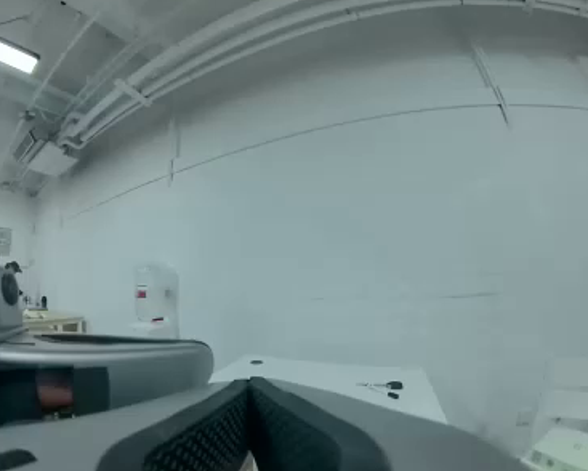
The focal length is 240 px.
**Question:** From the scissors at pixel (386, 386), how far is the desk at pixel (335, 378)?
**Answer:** approximately 0.22 metres

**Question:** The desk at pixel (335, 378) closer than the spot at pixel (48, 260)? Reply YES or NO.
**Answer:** YES

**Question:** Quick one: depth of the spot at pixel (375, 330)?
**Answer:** approximately 1.29 metres

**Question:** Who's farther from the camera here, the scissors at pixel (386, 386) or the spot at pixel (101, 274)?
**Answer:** the spot at pixel (101, 274)

